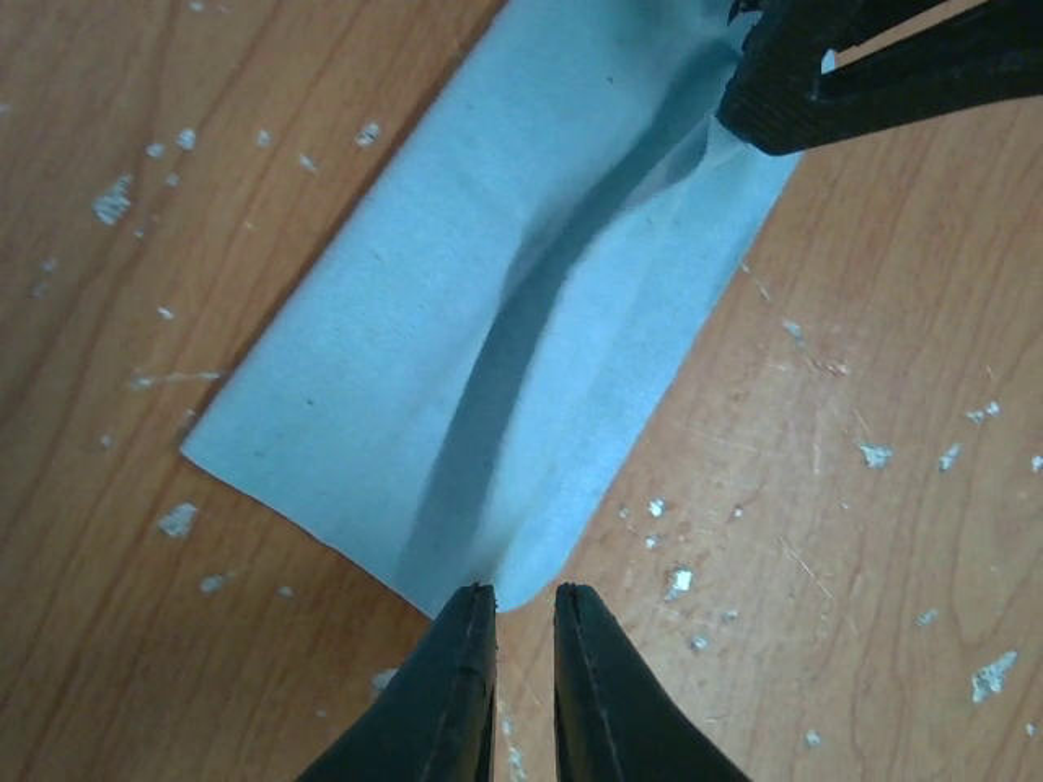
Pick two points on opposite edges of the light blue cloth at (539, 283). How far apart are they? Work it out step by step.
Real size ≈ 6.6 cm
Edges: (380, 177), (674, 373)
Size in pixels = sqrt((674 - 380)^2 + (373 - 177)^2) = 353 px
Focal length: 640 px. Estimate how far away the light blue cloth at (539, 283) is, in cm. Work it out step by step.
Depth = focal length * real size / size in pixels = 640 * 6.6 / 353 = 12.0 cm
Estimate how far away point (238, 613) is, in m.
0.11
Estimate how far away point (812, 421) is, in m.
0.13
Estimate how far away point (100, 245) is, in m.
0.11
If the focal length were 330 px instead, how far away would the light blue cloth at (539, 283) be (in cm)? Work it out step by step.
Depth = focal length * real size / size in pixels = 330 * 6.6 / 353 = 6.2 cm
